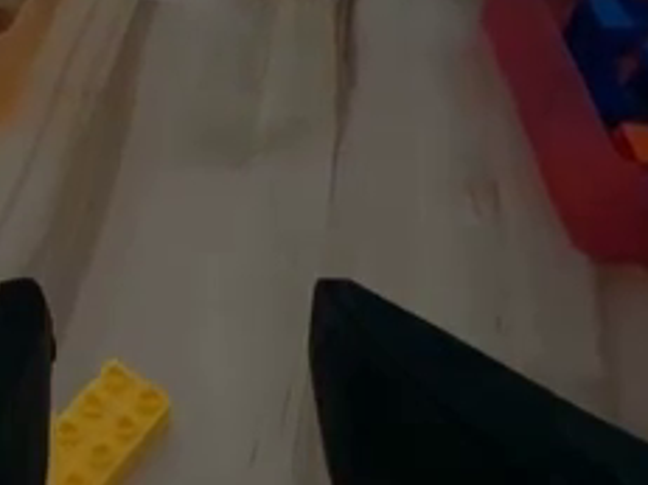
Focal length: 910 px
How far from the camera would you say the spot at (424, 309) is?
18.3 in
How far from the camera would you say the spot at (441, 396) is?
3.2 in
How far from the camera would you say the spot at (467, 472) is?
3.0 in
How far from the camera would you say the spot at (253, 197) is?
19.3 in
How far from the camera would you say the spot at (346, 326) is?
3.8 in
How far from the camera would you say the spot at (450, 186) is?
20.9 in
